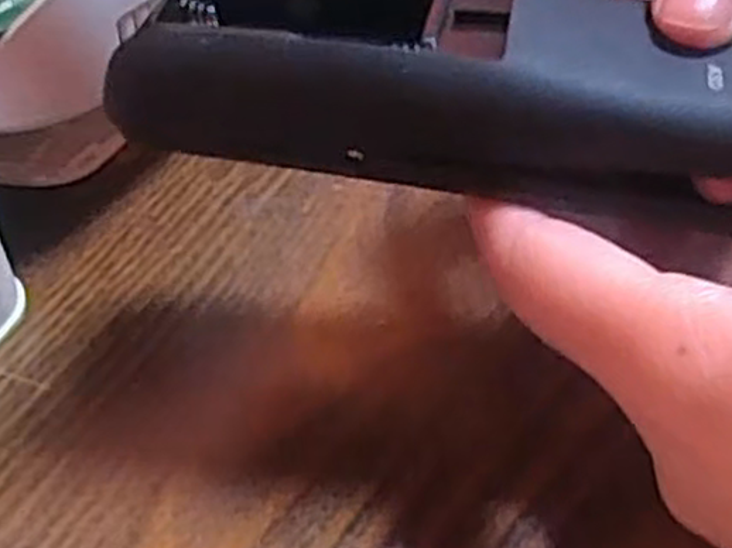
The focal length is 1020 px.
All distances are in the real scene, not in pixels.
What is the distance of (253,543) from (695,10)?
4.79 inches

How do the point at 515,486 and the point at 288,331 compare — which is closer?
the point at 515,486

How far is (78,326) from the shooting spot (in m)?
0.235

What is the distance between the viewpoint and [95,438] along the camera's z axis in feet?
0.693

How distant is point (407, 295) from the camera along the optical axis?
9.21 inches

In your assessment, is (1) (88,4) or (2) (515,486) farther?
(1) (88,4)

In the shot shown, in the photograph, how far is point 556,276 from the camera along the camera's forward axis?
0.152m

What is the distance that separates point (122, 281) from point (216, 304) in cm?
2.5

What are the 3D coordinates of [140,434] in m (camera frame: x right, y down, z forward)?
(-0.045, 0.032, 0.212)

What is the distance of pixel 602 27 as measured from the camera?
17.0 centimetres

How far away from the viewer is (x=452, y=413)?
0.692 feet

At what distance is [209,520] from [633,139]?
10.4 cm

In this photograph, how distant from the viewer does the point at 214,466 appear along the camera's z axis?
20.5 cm

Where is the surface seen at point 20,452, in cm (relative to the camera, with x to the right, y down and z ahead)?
(-6.9, 3.5, 21.0)

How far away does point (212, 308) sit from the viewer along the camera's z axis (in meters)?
0.237

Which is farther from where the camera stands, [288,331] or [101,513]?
[288,331]

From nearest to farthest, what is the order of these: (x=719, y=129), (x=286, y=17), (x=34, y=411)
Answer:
(x=719, y=129)
(x=286, y=17)
(x=34, y=411)

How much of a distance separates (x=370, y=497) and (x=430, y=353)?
3.8 centimetres

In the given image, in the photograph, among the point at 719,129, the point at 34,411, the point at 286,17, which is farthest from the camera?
the point at 34,411

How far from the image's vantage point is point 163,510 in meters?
0.198

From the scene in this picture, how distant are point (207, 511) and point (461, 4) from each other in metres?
0.105

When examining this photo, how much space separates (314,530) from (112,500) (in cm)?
4.0

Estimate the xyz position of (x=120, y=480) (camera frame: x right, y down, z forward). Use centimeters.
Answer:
(-4.7, 4.0, 20.3)
